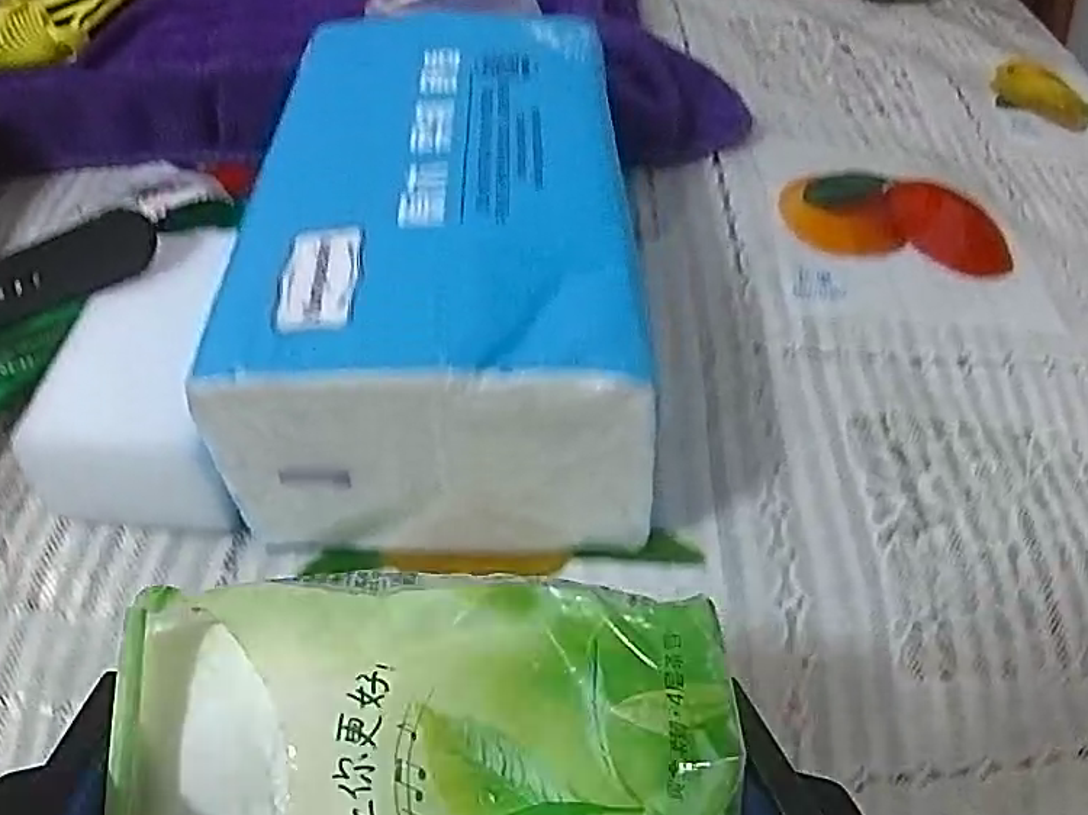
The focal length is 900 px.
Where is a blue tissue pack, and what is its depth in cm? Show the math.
Position in the image: (447, 284)
Opposite edges: (221, 279), (641, 279)
Size in the image = 641 − 221 = 420 px
Real size ≈ 8.4 cm
Distance from the camera = focal length × real size ÷ size in the image = 900 × 8.4 ÷ 420 = 18.0 cm
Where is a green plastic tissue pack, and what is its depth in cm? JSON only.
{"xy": [447, 807], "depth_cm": 9.1}
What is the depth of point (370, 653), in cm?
9.9
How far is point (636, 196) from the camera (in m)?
0.27
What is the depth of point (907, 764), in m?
0.15
